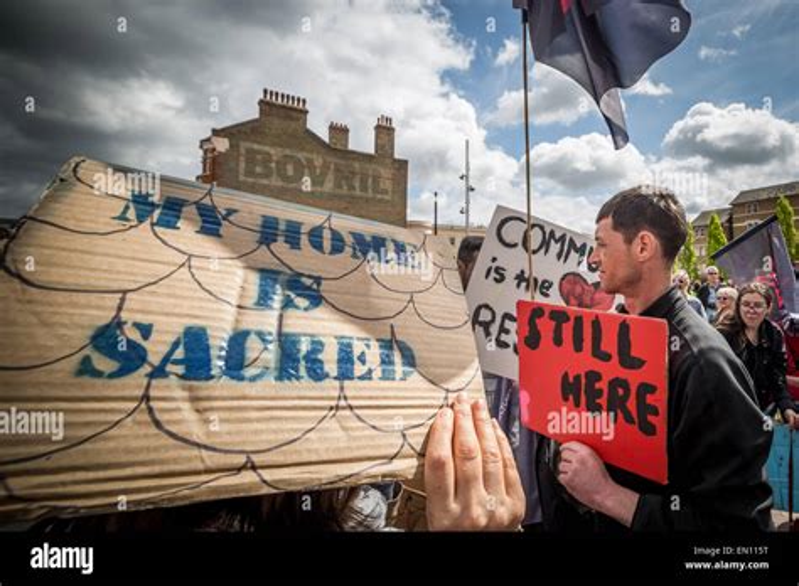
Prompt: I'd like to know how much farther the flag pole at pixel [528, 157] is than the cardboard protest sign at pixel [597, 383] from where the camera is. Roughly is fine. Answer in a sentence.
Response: How much farther the flag pole at pixel [528, 157] is than the cardboard protest sign at pixel [597, 383] from the camera: 41 cm.

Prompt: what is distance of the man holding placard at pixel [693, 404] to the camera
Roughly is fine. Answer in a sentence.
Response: The man holding placard at pixel [693, 404] has a depth from the camera of 108 cm.

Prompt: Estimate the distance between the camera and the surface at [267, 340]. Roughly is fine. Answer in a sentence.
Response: The distance from the camera to the surface at [267, 340] is 96 cm.

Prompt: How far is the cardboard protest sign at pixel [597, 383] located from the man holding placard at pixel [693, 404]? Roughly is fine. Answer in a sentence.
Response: The direct distance between the cardboard protest sign at pixel [597, 383] and the man holding placard at pixel [693, 404] works out to 20 cm.

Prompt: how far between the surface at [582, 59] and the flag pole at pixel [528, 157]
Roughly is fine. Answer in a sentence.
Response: Measured point to point, the surface at [582, 59] and the flag pole at pixel [528, 157] are 70 cm apart.

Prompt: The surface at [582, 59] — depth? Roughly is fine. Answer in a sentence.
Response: In camera coordinates, the surface at [582, 59] has a depth of 197 cm.

